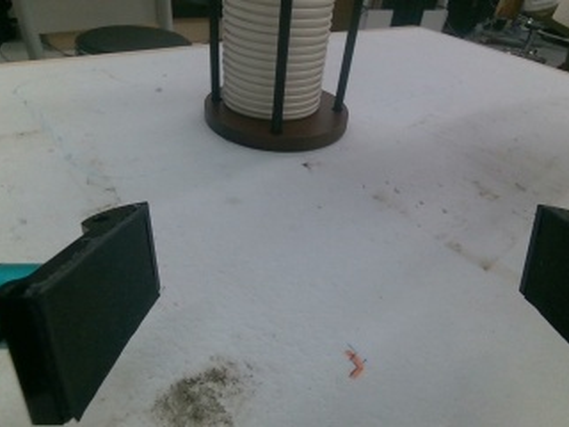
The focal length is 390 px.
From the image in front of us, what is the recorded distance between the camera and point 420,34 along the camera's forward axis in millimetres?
603

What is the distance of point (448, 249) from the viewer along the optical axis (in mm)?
195

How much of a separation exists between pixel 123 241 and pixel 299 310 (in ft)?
0.304

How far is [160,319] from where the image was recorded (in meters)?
0.148

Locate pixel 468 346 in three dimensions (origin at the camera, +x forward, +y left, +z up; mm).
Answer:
(150, -74, -53)

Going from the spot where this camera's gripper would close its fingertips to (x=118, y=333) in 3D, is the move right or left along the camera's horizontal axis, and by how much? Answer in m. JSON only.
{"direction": "left", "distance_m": 0.048}

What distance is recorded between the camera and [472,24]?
131.24 inches

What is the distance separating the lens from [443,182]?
24.7 centimetres

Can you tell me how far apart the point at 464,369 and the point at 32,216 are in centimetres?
20.1

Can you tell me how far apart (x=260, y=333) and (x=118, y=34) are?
124.3 centimetres

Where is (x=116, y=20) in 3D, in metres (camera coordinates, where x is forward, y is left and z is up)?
(1.644, 0.701, 0.809)

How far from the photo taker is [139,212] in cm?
8.7

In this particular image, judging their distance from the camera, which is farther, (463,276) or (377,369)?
(463,276)

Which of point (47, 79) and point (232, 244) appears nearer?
point (232, 244)

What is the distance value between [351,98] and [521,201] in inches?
6.83

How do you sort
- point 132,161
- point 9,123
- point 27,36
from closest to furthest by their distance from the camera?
point 132,161, point 9,123, point 27,36

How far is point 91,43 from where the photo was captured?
3.496 ft

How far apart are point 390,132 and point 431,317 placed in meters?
0.179

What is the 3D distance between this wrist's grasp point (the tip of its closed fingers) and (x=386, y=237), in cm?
9.4

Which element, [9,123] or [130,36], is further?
[130,36]

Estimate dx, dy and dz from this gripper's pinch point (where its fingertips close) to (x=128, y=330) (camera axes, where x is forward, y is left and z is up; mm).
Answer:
(-31, 48, -17)

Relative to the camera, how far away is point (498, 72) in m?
0.484

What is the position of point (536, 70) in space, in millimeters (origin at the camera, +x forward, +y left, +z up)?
(511, -348, 198)

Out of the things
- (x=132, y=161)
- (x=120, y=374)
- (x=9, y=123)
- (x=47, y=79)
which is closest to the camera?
(x=120, y=374)

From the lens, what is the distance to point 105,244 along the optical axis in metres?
0.074

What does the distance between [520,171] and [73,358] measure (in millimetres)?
296

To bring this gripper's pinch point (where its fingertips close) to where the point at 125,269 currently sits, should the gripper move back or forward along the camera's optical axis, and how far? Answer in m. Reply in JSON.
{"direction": "back", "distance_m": 0.032}
